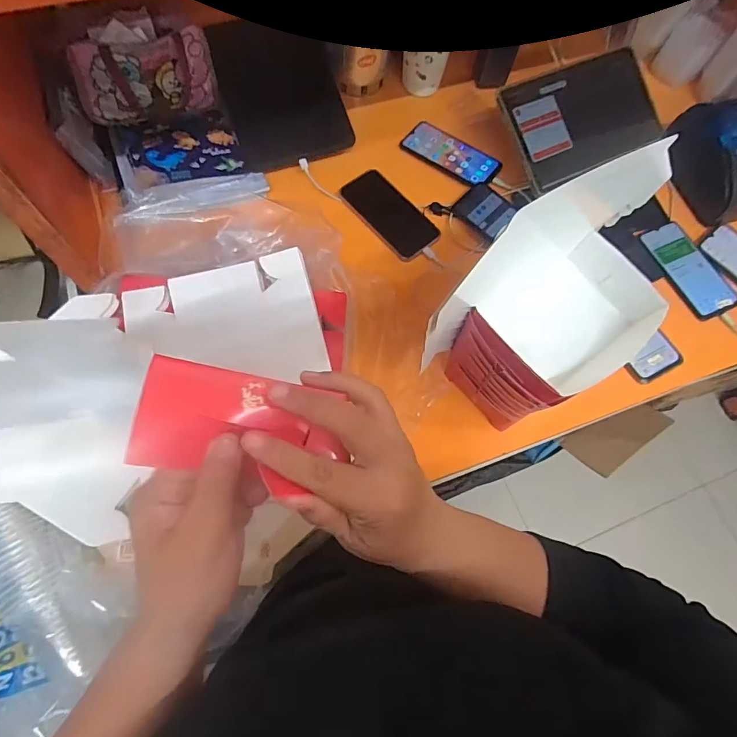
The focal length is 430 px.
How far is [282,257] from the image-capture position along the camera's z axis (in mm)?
547

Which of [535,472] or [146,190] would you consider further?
[535,472]

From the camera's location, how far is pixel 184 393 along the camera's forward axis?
0.23 meters

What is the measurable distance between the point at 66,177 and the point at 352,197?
0.45m

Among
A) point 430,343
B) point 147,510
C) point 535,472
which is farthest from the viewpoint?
point 535,472

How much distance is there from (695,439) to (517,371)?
1349mm

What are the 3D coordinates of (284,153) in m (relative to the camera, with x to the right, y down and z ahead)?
(-0.134, -0.338, 0.688)

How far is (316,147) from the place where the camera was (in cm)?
69.5

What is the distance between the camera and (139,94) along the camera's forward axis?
2.036 ft

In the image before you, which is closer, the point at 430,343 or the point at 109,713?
the point at 109,713

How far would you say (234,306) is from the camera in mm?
543

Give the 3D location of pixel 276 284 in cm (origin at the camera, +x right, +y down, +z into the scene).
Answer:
(-11.7, -10.6, 54.7)

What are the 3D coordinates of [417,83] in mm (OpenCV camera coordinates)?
(84, -494, 761)

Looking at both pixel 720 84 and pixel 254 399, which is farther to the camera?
pixel 720 84

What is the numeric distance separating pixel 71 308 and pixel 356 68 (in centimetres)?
61.0

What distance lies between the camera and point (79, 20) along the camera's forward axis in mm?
612

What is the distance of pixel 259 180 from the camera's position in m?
0.68

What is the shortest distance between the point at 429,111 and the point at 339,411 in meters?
0.73

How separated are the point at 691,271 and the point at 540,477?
1.13 metres

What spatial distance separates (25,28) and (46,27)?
0.082ft

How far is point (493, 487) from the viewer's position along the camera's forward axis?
1303 millimetres

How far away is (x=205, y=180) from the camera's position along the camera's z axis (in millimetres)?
650

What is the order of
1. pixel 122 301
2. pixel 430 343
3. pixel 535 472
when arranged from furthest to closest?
1. pixel 535 472
2. pixel 122 301
3. pixel 430 343
